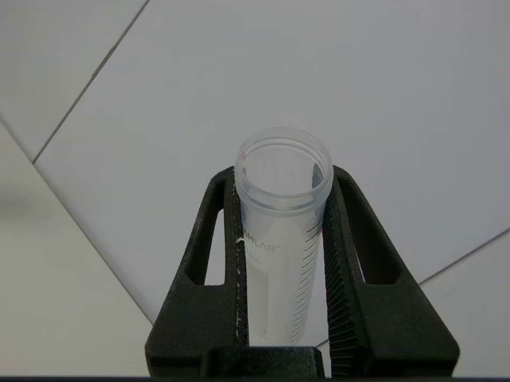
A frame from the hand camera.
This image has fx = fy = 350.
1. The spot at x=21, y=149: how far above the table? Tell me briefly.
It's 0.0 inches up.
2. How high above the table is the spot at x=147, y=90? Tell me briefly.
Its height is 7.6 inches.
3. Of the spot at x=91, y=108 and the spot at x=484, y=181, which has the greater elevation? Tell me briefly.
It's the spot at x=484, y=181.
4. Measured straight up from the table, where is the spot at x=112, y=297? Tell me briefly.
Its height is 0.0 inches.
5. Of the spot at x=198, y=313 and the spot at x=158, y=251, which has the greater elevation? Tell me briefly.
It's the spot at x=198, y=313.
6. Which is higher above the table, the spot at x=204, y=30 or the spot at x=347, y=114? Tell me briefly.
It's the spot at x=347, y=114.
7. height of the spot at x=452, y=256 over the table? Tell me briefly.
Its height is 12.5 inches.
